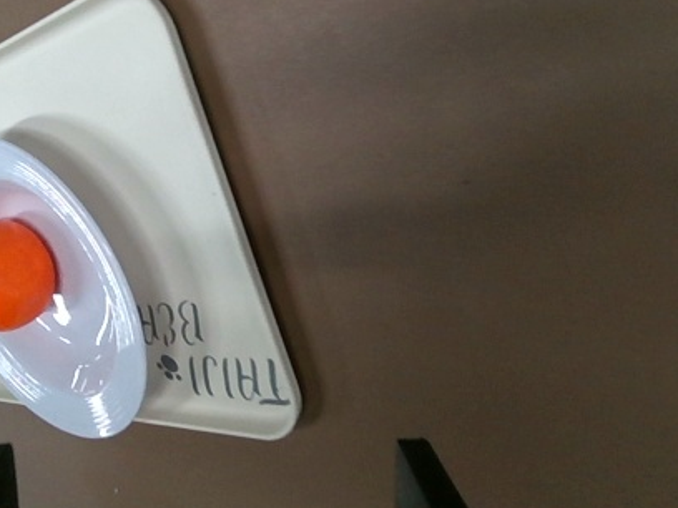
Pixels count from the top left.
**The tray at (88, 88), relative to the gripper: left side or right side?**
left

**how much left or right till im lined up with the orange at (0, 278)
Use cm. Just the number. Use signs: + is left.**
14.7

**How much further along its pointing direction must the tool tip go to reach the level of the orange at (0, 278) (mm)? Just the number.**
250

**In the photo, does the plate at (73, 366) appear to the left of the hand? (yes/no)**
yes

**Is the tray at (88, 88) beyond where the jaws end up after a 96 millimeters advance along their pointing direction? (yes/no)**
yes

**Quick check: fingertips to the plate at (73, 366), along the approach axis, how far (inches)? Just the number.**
12.6

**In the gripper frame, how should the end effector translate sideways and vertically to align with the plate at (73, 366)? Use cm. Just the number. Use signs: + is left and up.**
12.1, -9.3

